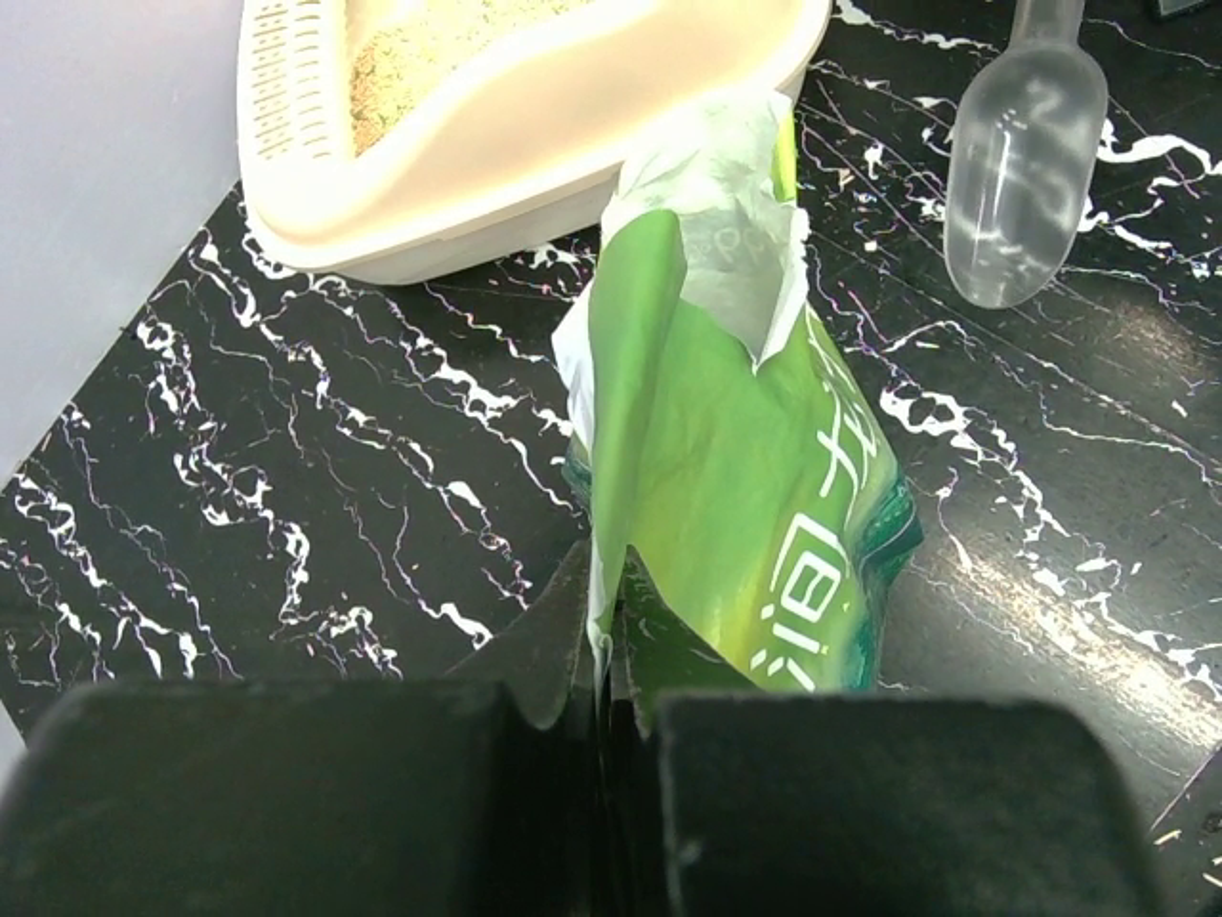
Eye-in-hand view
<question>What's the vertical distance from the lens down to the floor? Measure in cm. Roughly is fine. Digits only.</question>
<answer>39</answer>
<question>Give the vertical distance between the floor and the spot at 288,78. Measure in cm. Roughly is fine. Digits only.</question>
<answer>9</answer>
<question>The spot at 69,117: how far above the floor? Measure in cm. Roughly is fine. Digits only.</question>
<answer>11</answer>
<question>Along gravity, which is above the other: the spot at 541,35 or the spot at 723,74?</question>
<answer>spot at 541,35</answer>
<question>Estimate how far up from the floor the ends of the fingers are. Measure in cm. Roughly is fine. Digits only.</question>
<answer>25</answer>
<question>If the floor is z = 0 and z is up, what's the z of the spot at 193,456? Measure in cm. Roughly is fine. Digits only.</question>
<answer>0</answer>
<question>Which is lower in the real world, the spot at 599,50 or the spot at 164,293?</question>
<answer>spot at 164,293</answer>
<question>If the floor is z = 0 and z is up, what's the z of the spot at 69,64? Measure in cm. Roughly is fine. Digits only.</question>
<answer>13</answer>
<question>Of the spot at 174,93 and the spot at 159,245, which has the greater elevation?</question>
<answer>spot at 174,93</answer>
